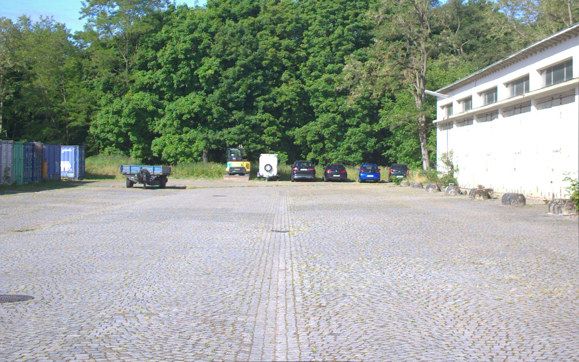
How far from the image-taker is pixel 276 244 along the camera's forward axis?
19941 millimetres

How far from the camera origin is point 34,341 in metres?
8.55

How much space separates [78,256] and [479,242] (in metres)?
7.27

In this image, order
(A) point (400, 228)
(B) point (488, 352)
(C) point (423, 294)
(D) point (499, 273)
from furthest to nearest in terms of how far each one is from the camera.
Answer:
1. (A) point (400, 228)
2. (D) point (499, 273)
3. (C) point (423, 294)
4. (B) point (488, 352)

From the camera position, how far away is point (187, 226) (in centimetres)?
2468

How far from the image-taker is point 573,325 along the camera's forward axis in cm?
933

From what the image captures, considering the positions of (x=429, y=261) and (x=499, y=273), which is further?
(x=429, y=261)

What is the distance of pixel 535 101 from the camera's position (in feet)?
133

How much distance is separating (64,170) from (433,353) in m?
64.0

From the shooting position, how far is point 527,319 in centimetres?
968

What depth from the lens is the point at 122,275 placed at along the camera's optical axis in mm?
13684

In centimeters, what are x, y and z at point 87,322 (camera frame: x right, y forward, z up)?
(-188, 970, -135)

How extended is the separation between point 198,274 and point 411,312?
4.32 m

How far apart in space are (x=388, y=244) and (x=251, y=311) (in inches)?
348

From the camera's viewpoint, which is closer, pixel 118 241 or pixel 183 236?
pixel 118 241

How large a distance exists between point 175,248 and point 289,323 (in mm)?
8424

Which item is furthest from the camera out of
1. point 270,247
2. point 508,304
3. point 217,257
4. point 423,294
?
point 270,247

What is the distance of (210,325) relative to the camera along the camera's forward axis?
9.60 metres

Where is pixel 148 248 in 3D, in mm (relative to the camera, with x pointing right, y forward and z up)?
(-2437, 18093, -1232)

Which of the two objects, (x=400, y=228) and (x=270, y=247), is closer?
(x=270, y=247)

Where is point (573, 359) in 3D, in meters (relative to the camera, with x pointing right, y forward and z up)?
(2.16, 7.81, -1.37)

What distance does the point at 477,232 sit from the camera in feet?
70.5

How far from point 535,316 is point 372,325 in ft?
5.32
